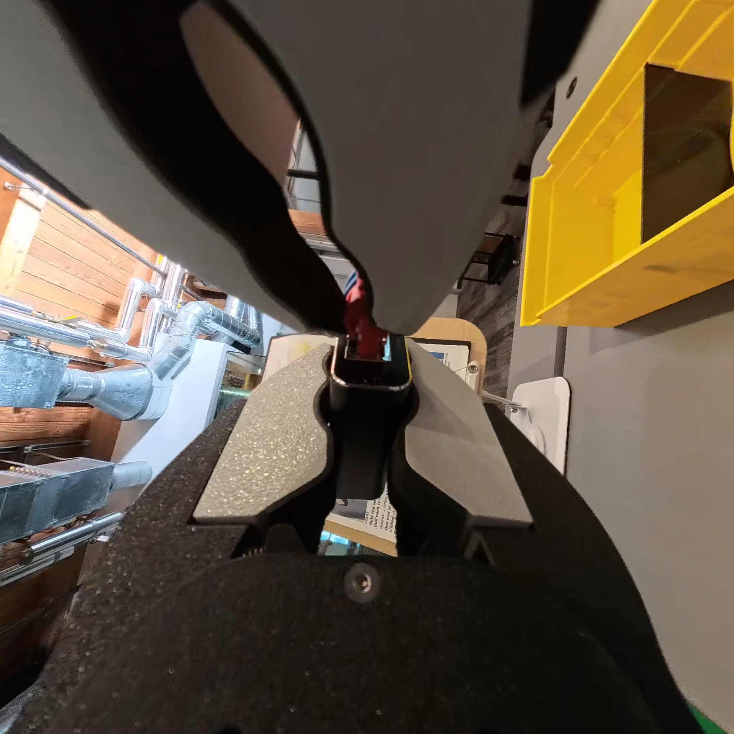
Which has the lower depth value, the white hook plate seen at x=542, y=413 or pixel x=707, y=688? pixel x=707, y=688
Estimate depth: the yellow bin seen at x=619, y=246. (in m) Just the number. 0.373
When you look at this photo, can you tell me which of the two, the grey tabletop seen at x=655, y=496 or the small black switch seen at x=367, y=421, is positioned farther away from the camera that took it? grey tabletop
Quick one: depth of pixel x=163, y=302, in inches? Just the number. 101.5
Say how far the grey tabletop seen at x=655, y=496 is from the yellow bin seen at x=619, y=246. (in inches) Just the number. 11.2
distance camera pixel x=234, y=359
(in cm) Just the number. 311.7
